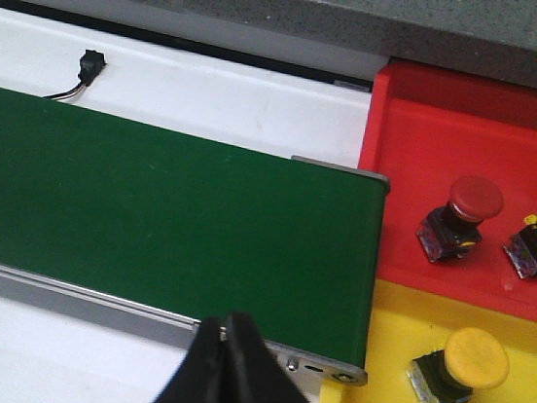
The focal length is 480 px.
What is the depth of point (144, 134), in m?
0.383
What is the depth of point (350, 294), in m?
0.319
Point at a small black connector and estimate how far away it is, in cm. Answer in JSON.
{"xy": [90, 63], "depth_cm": 51.8}
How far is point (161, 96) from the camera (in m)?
0.505
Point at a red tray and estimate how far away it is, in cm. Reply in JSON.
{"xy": [411, 146], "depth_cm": 47.5}
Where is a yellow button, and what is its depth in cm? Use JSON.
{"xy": [464, 365], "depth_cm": 28.8}
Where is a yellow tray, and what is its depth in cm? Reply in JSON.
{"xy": [381, 399], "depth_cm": 34.9}
